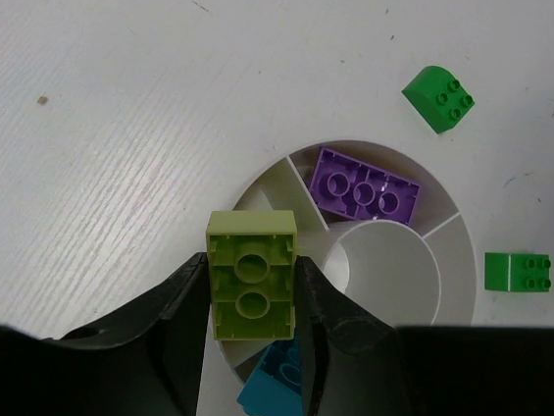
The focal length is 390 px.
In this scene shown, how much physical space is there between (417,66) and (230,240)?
0.265 meters

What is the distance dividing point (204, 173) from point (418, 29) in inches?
8.59

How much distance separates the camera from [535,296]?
1.118 feet

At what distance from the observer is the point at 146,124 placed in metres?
0.263

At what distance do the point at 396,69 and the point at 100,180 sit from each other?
24.4 cm

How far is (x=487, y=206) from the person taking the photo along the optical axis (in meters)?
0.334

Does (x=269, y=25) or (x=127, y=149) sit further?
(x=269, y=25)

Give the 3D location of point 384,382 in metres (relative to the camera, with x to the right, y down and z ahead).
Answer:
(0.013, 0.020, 0.045)

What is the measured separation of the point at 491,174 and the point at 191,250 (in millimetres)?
263

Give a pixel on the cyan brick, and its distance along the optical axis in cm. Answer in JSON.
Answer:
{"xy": [273, 397], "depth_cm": 15.6}

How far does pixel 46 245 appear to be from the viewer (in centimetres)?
24.0

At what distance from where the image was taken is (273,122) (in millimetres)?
288

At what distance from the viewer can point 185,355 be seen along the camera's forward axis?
0.328 feet

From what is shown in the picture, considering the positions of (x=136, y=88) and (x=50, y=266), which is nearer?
(x=50, y=266)

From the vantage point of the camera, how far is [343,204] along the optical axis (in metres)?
0.212

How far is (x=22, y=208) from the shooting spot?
0.238 metres

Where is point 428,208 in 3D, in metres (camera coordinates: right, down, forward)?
(0.085, 0.000, 0.220)

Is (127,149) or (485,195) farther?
(485,195)
